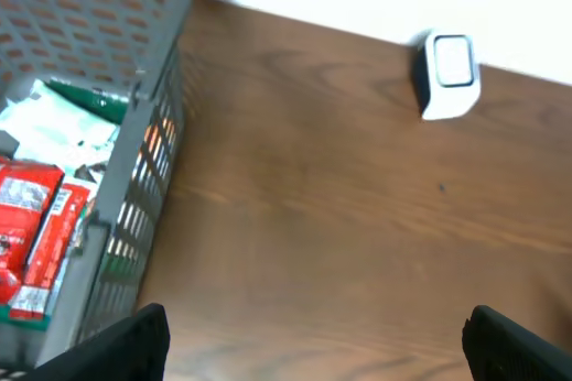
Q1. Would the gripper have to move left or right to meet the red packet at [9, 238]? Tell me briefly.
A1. To line up with the red packet at [9, 238], the gripper must shift left.

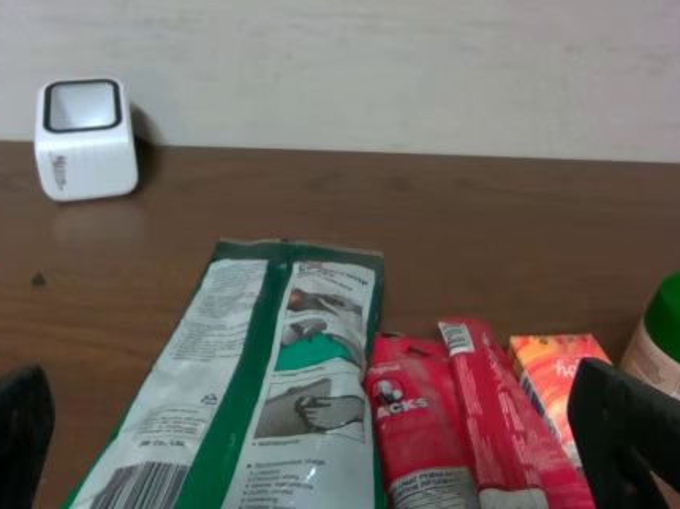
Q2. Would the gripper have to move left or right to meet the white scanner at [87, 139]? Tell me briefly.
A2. To line up with the white scanner at [87, 139], the gripper must shift left.

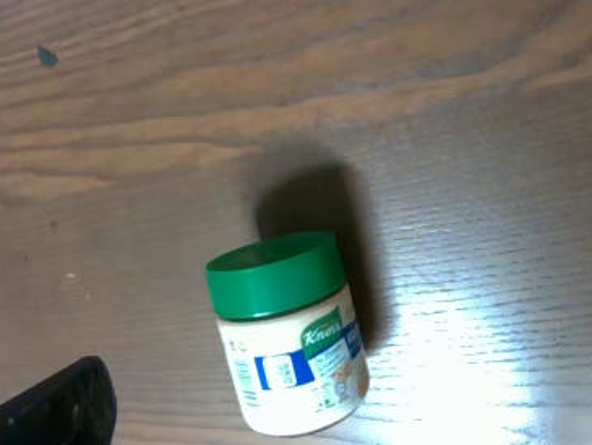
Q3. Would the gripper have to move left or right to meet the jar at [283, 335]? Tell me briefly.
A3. To line up with the jar at [283, 335], the gripper must shift left.

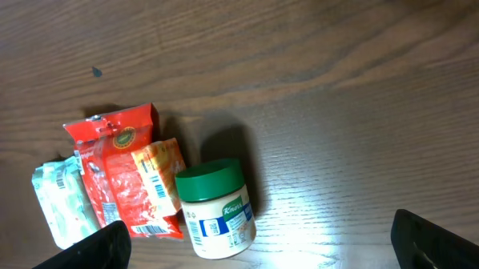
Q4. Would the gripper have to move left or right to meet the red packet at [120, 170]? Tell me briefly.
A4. To line up with the red packet at [120, 170], the gripper must shift left.

